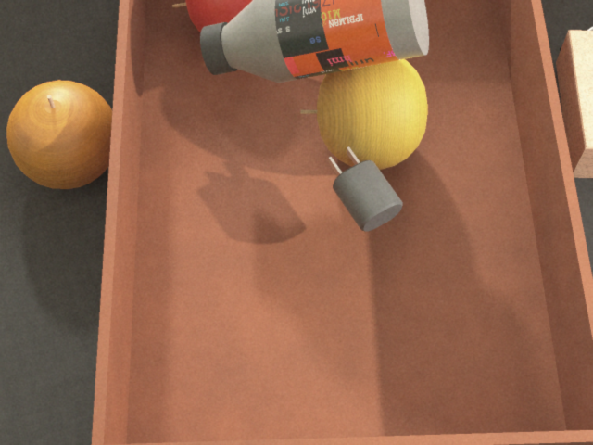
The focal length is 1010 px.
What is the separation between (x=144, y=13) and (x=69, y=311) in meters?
0.218

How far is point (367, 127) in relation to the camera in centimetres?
59.1

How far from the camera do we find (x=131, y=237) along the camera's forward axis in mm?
602

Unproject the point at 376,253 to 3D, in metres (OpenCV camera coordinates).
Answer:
(0.049, 0.019, 0.620)

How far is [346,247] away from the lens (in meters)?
0.622

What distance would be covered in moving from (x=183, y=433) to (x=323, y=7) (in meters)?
0.251

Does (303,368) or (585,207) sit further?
(585,207)

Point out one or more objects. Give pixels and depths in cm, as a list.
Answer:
- plug [365, 193]: 57.8 cm

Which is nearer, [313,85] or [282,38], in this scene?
[282,38]

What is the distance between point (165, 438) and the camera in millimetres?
565

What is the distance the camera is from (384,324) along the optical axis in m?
0.598

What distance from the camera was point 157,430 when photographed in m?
0.567

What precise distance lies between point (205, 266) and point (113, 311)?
9.6 cm

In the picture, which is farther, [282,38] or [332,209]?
[332,209]

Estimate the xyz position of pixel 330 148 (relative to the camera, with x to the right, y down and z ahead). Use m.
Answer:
(0.021, -0.045, 0.618)

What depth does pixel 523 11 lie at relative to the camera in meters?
0.640

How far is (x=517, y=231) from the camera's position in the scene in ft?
2.059

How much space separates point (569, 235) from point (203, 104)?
257mm
